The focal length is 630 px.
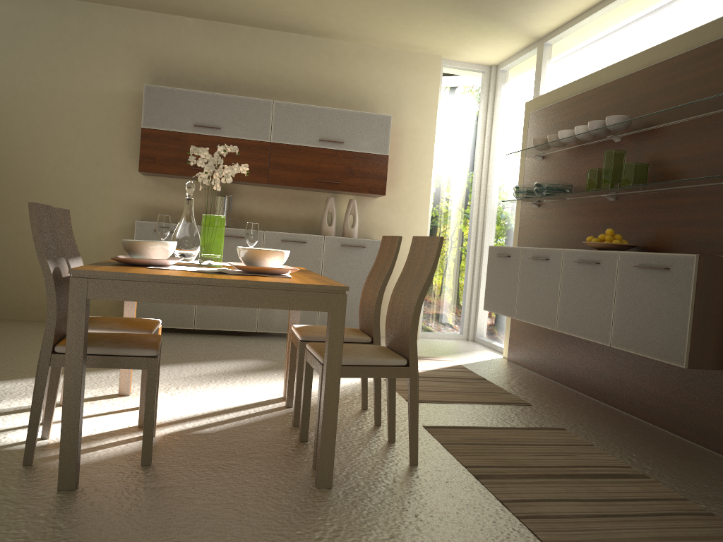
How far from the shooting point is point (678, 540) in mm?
2204

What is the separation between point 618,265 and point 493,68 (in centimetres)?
374

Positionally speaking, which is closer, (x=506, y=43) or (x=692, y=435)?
(x=692, y=435)

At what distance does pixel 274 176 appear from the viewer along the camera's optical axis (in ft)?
19.4

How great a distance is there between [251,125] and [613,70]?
3137 mm

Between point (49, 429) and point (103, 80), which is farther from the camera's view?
point (103, 80)

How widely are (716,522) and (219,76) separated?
541 centimetres

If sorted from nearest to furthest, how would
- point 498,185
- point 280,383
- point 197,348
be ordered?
1. point 280,383
2. point 197,348
3. point 498,185

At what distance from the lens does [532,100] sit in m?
5.69

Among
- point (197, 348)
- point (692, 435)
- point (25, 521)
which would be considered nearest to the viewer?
point (25, 521)

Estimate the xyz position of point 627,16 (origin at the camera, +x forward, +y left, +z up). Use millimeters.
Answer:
(4590, -1949, 1866)

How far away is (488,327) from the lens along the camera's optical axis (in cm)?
657

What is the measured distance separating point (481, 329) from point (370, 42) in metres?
3.20

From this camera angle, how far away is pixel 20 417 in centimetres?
301

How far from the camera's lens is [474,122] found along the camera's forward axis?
6.80m

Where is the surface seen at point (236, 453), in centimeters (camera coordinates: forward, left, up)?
(274, 55, -80)

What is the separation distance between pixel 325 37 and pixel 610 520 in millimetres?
5262

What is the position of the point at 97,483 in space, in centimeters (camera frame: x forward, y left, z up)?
(231, 97, -78)

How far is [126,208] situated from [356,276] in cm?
230

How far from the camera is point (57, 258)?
8.49ft

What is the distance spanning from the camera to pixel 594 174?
423 centimetres

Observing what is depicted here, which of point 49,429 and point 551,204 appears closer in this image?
point 49,429

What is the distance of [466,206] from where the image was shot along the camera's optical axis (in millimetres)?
6834
